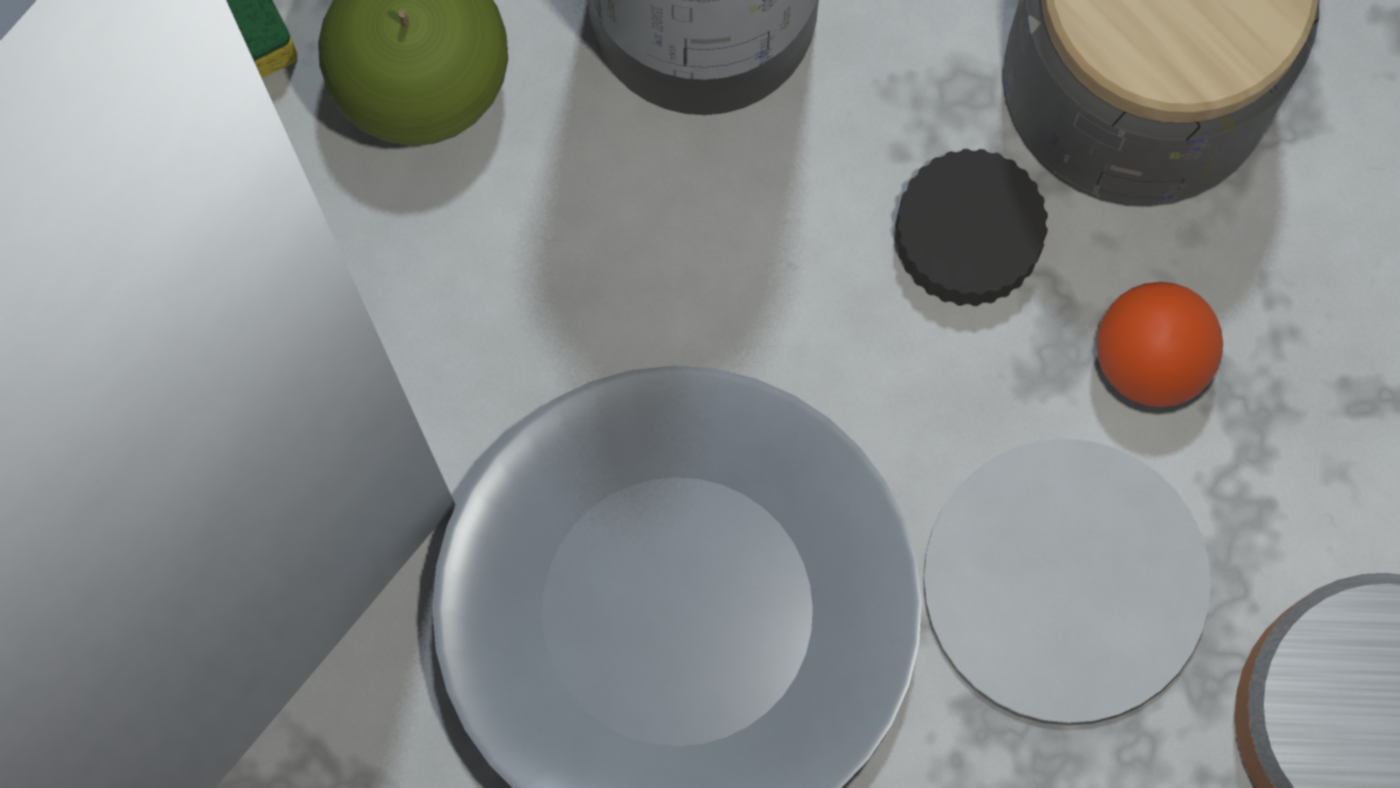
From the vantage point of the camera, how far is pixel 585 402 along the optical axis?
1017mm

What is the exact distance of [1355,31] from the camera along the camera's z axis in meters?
1.059

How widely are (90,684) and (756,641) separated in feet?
0.946

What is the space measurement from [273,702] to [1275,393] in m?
0.334

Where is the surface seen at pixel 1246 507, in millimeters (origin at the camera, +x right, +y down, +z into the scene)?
(175, 36, 1027)

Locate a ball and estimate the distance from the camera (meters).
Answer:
[1160,344], 0.998 meters

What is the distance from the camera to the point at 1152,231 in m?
1.046

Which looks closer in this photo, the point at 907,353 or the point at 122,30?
the point at 122,30

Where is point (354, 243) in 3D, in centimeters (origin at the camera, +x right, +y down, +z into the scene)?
(-11.3, -4.9, 104.5)

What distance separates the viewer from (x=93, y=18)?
492mm

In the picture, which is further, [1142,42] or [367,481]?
[1142,42]

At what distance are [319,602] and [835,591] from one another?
0.168 meters

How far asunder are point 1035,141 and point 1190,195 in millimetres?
54

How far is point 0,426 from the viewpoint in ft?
1.927

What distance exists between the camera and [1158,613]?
1.016m

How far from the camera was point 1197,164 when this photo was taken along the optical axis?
0.998 meters

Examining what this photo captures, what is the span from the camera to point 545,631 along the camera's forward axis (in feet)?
3.332

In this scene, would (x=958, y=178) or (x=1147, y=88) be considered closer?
(x=1147, y=88)

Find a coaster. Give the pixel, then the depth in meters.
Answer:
[1067, 581], 1.019 meters
